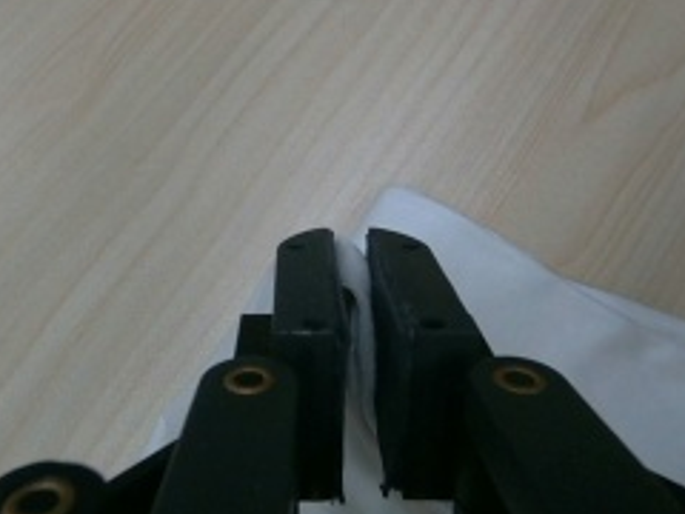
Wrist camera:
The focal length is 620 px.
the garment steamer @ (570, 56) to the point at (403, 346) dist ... Can't see any garment steamer.
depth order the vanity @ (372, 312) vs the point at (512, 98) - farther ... Can't see any vanity.
spatial distance the point at (506, 224) to the point at (575, 406) ... 140 millimetres.
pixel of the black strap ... No black strap visible.
